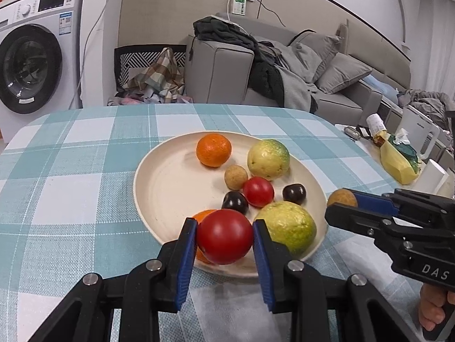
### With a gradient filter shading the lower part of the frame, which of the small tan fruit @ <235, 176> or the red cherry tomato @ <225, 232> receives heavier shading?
the red cherry tomato

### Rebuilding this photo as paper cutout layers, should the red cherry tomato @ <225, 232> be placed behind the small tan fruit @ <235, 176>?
no

